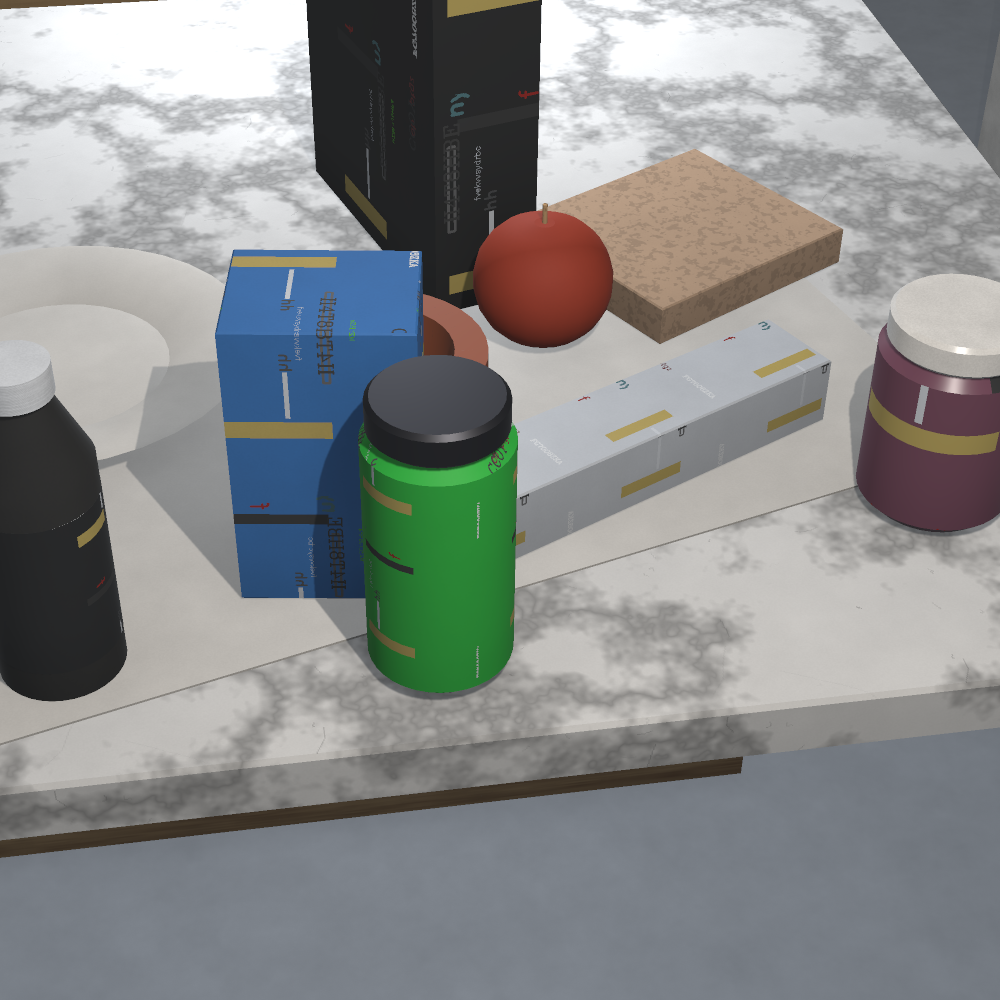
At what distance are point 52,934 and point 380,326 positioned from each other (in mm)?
1163

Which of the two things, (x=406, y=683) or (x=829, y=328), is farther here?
(x=829, y=328)

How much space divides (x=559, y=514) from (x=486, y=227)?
20.0 cm

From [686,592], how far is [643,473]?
0.07 m

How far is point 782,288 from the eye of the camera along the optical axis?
97.9cm

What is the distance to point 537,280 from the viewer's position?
0.89 meters

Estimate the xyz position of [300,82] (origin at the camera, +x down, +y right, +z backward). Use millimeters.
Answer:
(-267, -128, -1170)

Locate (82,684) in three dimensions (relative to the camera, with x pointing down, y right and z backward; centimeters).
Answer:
(7.3, -16.6, -72.8)

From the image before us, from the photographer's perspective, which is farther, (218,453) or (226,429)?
(218,453)

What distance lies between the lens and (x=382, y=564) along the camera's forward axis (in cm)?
69.7

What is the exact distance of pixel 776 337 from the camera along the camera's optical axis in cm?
87.8

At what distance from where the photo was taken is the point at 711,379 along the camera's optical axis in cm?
84.9

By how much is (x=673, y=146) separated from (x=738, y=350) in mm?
278

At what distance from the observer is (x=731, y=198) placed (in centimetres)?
101.1

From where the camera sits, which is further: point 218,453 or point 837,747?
point 837,747

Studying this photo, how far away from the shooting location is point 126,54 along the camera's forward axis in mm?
1200

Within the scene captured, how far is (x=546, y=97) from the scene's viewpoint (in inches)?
45.55
